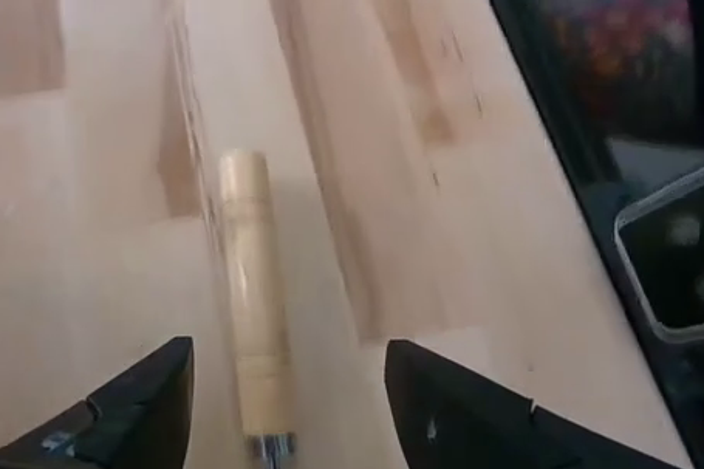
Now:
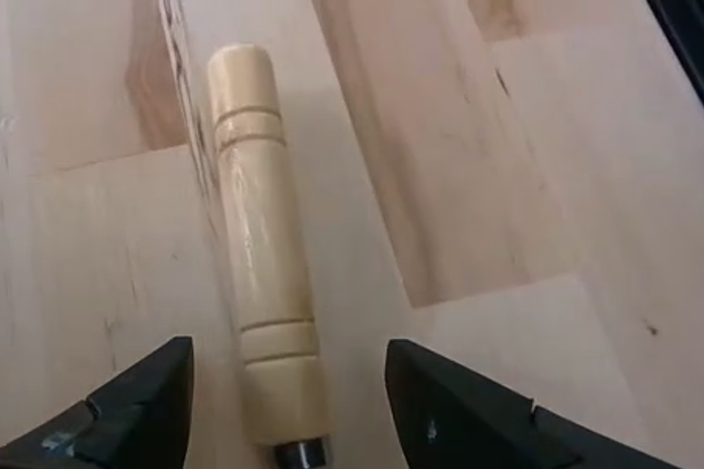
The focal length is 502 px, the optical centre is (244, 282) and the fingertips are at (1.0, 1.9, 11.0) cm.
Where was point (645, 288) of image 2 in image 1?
[528, 338]
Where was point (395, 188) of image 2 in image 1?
[352, 254]
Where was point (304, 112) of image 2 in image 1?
[288, 195]
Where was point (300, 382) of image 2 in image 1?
[279, 390]
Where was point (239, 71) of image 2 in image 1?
[242, 170]
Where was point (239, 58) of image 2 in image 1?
[243, 160]
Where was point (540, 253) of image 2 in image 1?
[454, 308]
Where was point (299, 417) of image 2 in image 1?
[276, 417]
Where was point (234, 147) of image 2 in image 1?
[236, 224]
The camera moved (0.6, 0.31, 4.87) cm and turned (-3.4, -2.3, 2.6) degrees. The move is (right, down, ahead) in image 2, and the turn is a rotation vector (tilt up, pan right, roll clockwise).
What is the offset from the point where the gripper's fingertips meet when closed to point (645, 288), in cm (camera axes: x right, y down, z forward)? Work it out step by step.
Match in image 1: (528, 338)
Lens distortion: small
Without the rotation = (528, 338) rotated by (3.4, 2.3, -2.6) degrees = (556, 295)
Disparity in x = 556 - 645 = -89 px
Pixels from centre = 556 - 244 = 312 px
Depth = (focal length * move right - pixels from centre * move ahead) / disparity = (502 * 0.6 - 312 * 4.87) / (-89) = (301.2 - 1519.44) / (-89) = -1218.24 / (-89) = 13.7 cm
Right of the camera ~ 11.1 cm
Down from the camera ~ 0.2 cm
From the fingertips = (right, down, depth) - fingertips = (11.1, 0.2, 13.7) - (1.0, 1.9, 11.0) = (10.1, -1.7, 2.7) cm
Between the fingers? no
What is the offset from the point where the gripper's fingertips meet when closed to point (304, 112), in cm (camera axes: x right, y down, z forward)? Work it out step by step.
Match in image 1: (288, 195)
Lens distortion: small
Without the rotation = (288, 195) rotated by (3.4, 2.3, -2.6) degrees = (304, 161)
Disparity in y = 161 - 112 = 49 px
Pixels from centre = 161 - 282 = -121 px
Depth = (focal length * move down - pixels from centre * move ahead) / disparity = (502 * 0.31 - (-121) * 4.87) / 49 = (155.62 - (-589.27)) / 49 = 744.89 / 49 = 15.2 cm
Right of the camera = (x - centre x) * depth / focal length = (304 - 244) * 15.2 / 502 = 1.8 cm
Down from the camera = (y - centre y) * depth / focal length = (112 - 282) * 15.2 / 502 = -5.1 cm
From the fingertips = (right, down, depth) - fingertips = (1.8, -5.1, 15.2) - (1.0, 1.9, 11.0) = (0.8, -7.0, 4.2) cm
Between the fingers? no
